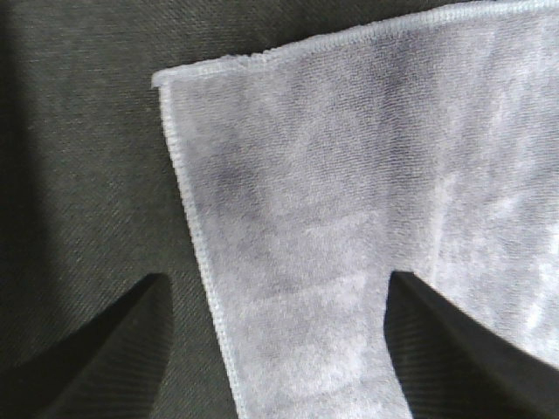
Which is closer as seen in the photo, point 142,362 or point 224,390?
point 142,362

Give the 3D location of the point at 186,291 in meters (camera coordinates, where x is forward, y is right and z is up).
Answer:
(0.198, -0.042, -0.047)

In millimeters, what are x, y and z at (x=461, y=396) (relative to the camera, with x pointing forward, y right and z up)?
(78, 33, -37)

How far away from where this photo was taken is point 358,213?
19.2 centimetres

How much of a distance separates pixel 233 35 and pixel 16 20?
0.283 feet

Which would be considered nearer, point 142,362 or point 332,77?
point 142,362

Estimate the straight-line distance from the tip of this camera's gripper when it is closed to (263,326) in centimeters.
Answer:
8.7

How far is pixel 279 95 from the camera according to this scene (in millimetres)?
180

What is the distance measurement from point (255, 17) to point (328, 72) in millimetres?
37

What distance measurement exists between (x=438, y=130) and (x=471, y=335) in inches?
4.62

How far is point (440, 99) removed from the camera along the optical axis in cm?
18.2

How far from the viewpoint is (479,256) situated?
0.197m

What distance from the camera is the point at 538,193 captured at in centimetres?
19.1

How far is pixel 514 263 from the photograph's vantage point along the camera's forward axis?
19.7 centimetres

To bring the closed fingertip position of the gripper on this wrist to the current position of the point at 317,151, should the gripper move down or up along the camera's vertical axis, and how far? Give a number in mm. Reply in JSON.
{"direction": "up", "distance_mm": 49}

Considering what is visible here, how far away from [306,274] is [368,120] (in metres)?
0.074

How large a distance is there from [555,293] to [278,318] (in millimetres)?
128

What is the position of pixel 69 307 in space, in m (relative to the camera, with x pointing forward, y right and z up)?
(0.199, -0.095, -0.054)

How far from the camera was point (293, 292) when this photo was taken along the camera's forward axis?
199mm

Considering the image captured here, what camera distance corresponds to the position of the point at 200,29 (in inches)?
6.90

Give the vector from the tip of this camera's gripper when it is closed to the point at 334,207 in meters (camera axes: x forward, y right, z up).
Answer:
(0.070, 0.025, 0.024)

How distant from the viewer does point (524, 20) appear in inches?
6.94

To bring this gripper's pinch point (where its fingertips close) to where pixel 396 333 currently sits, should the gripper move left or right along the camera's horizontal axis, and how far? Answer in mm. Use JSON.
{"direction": "right", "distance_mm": 31}

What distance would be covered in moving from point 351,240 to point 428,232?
34 millimetres
